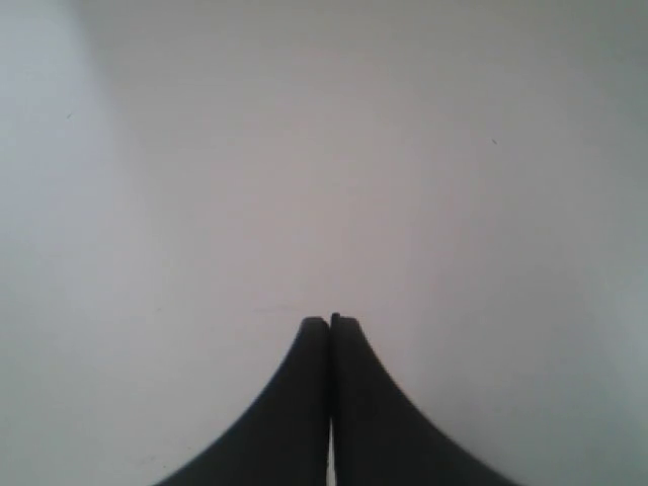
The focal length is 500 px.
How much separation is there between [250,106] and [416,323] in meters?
0.264

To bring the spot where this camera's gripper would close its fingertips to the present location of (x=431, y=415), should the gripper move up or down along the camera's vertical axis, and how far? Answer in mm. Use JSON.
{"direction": "down", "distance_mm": 58}

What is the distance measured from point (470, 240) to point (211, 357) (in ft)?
0.568

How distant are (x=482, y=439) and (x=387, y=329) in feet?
0.227

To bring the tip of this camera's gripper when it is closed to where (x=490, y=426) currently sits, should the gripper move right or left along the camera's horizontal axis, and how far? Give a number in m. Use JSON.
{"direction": "right", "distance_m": 0.074}

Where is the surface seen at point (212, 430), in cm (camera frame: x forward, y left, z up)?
(22.7, 5.0, -9.5)

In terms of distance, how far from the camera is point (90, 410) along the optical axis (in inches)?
9.26

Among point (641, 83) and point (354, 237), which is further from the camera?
point (641, 83)

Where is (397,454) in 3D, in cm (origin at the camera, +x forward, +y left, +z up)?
(6.6, -1.0, -3.0)

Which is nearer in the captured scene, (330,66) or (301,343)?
(301,343)

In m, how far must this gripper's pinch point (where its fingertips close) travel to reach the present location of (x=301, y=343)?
0.023

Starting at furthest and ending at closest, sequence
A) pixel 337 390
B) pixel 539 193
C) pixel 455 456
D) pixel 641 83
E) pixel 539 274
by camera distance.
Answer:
pixel 641 83 → pixel 539 193 → pixel 539 274 → pixel 337 390 → pixel 455 456

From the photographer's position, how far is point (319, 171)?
0.377 metres

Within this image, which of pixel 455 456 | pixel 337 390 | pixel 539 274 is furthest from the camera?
pixel 539 274

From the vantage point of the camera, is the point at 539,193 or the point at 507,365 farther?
the point at 539,193

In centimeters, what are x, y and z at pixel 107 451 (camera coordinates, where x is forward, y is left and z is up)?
(22.0, 9.4, -10.1)

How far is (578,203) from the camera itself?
1.132 ft

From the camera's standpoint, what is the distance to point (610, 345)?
0.258 m

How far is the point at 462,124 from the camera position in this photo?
42.3cm

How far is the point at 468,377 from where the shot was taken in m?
0.245

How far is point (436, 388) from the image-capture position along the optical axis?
240 millimetres

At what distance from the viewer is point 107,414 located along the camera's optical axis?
0.233 metres

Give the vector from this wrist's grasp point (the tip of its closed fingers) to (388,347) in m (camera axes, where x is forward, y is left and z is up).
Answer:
(0.138, -0.033, -0.034)

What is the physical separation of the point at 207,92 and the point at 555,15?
419 millimetres

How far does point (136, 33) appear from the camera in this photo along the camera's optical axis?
1.821 feet

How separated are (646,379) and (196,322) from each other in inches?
8.96

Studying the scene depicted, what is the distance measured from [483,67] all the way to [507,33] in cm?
8.8
